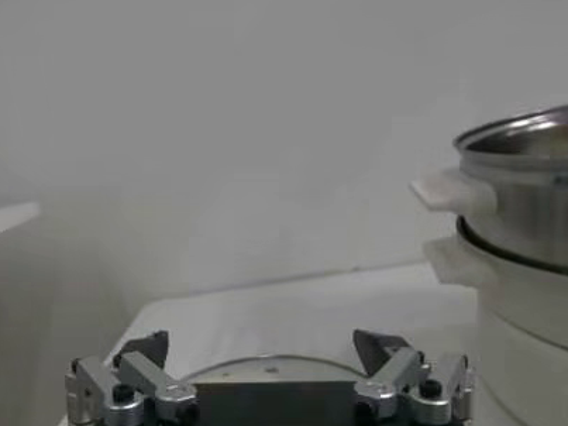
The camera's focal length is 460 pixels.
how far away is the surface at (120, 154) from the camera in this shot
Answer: about 714 millimeters
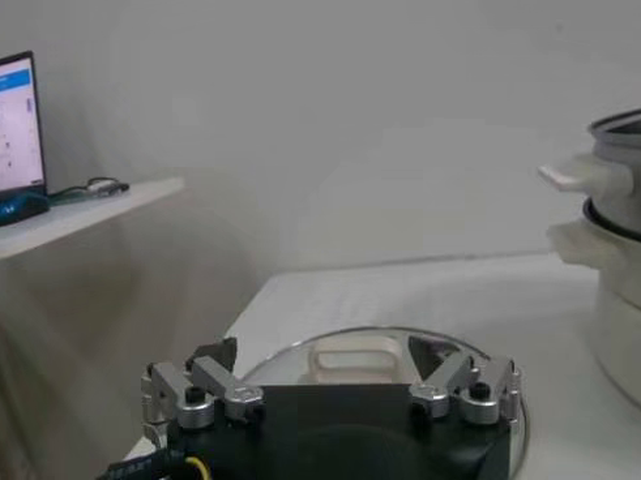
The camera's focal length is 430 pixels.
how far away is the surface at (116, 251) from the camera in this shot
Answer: about 862 millimeters
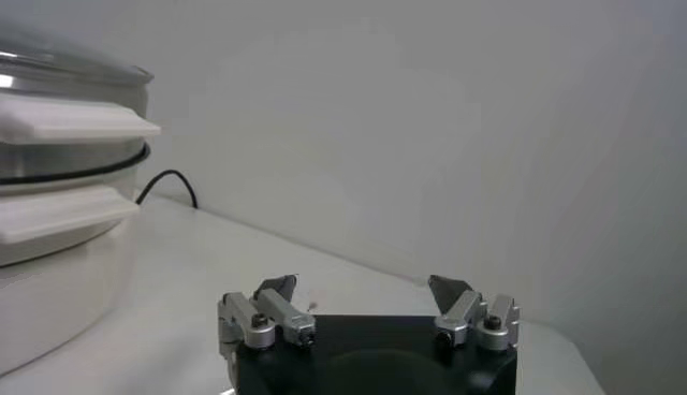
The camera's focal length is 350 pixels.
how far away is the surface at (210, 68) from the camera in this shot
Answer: about 572 millimeters
